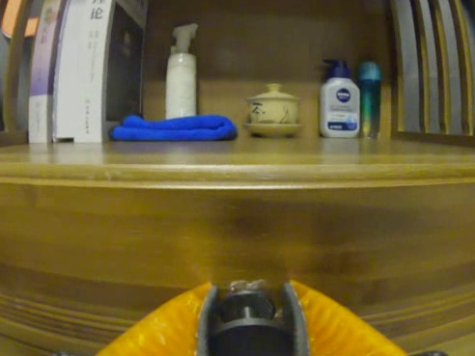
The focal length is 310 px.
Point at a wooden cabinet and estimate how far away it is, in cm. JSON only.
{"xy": [237, 246], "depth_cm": 13.3}
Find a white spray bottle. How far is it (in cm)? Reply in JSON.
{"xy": [181, 77], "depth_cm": 42.1}
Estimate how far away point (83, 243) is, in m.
0.129
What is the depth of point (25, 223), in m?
0.126
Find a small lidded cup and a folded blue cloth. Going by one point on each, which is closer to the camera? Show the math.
Small lidded cup: pixel (273, 106), depth: about 41.0 cm
Folded blue cloth: pixel (175, 127), depth: about 33.5 cm
Compare the depths: 33.5 < 41.0
Closer: folded blue cloth
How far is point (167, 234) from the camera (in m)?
0.131
